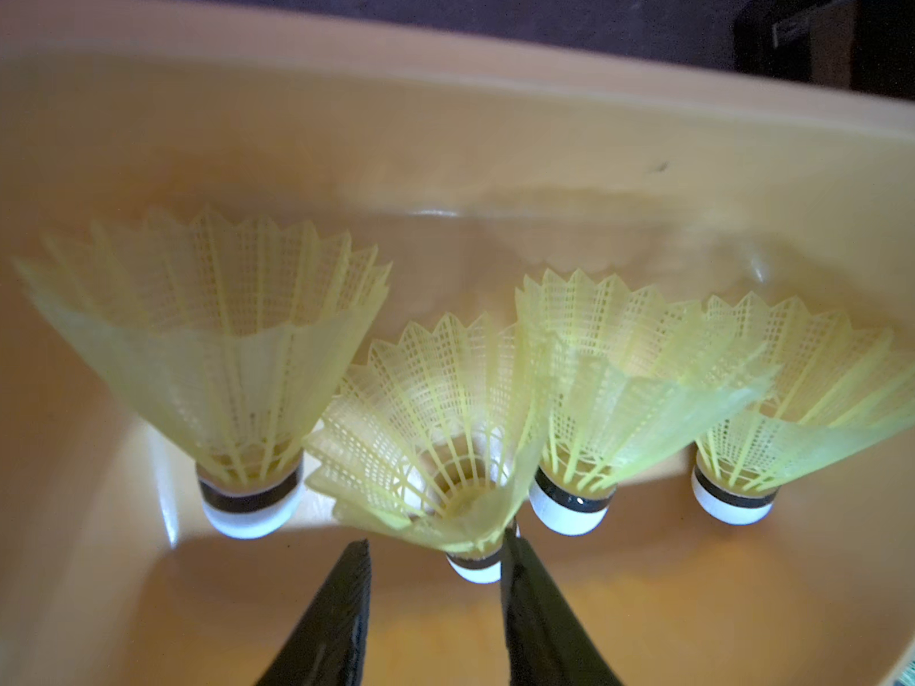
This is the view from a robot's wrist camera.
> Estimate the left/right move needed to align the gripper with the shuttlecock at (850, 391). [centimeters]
Roughly 13 cm to the right for the shuttlecock at (850, 391).
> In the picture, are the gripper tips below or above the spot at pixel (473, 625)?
In the picture, the gripper tips are above the spot at pixel (473, 625).
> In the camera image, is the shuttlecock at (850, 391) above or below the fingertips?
The shuttlecock at (850, 391) appears above the fingertips in the camera image.
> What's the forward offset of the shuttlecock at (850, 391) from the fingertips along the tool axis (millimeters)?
Close to 38 mm.
